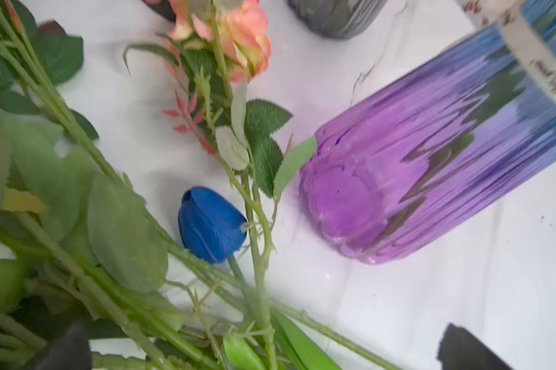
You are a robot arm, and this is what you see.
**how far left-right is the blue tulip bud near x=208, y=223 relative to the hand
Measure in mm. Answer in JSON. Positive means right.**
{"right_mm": -32}

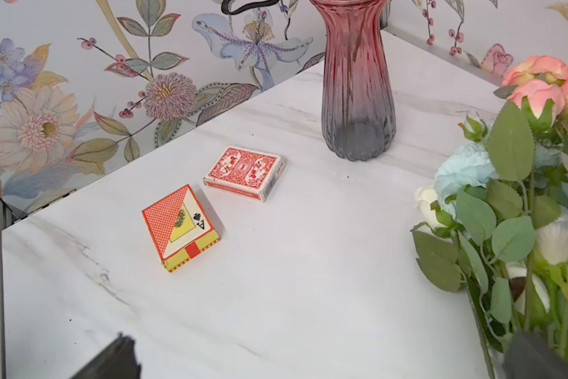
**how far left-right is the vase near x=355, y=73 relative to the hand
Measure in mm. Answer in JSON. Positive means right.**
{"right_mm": 38}

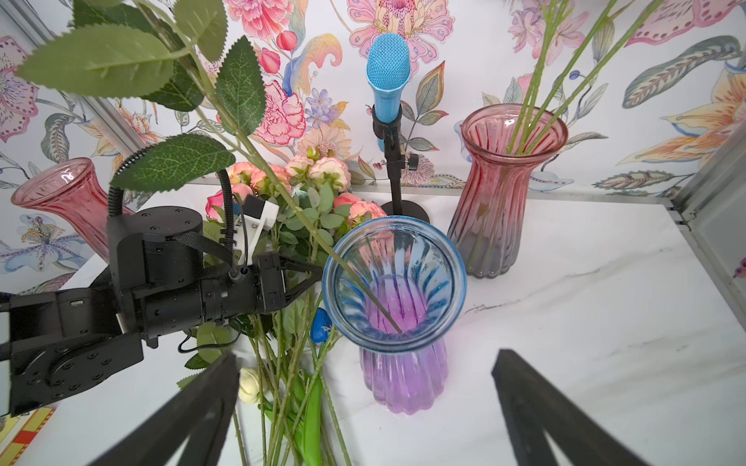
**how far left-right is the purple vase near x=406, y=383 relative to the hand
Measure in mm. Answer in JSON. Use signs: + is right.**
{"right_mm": 40}

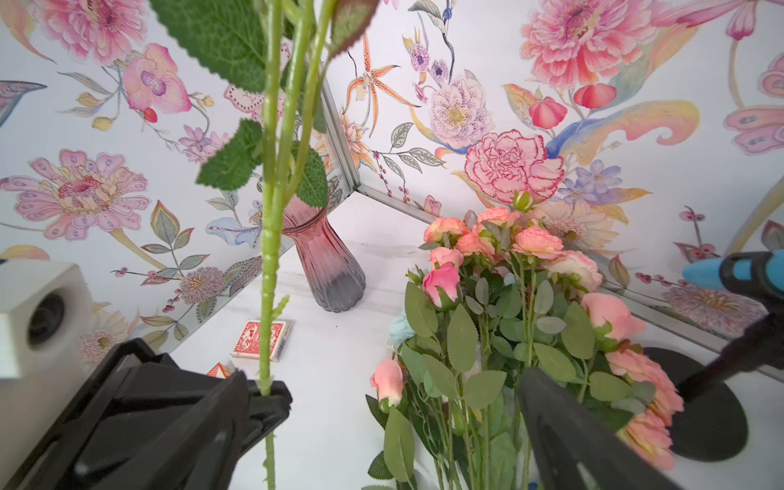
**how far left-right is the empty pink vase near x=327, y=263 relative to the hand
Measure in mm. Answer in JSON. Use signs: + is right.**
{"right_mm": -95}

